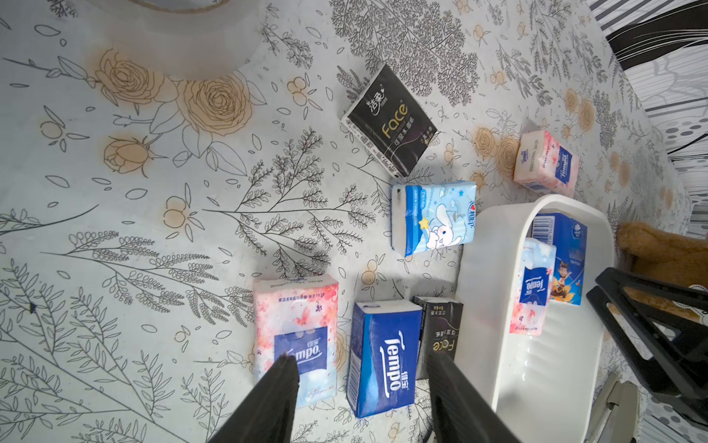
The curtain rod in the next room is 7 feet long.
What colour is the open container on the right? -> The open container is white.
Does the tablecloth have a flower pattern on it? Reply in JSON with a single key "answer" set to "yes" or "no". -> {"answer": "yes"}
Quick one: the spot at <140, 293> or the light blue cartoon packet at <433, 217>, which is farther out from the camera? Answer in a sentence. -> I think the light blue cartoon packet at <433, 217>.
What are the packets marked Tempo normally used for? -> They hold paper tissues for wiping your nose, face or hands.
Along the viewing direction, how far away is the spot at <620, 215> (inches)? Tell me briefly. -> Looks like 16.0 in.
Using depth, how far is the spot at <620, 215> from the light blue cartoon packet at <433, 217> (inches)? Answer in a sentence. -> My estimate is 16.7 in.
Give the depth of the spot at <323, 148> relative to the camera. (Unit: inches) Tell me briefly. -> 7.2 in from the camera.
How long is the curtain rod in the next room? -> The curtain rod in the next room is 7 feet long.
